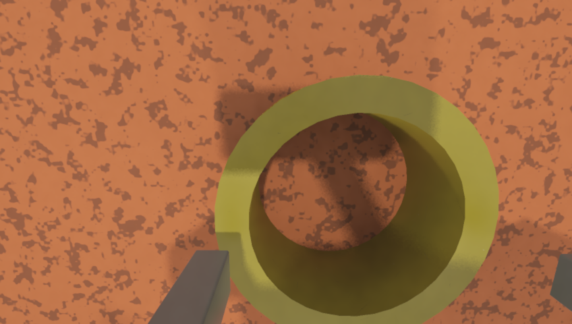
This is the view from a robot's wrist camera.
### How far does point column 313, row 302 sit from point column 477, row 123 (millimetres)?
My estimate is 115 mm.

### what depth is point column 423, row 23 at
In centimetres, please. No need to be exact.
Somewhere near 13 cm.

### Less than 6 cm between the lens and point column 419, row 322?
No.

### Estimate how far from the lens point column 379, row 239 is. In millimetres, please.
It's 150 mm away.

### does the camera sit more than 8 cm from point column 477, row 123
Yes.

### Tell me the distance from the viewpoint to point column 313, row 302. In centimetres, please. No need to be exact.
Point column 313, row 302 sits about 11 cm away.

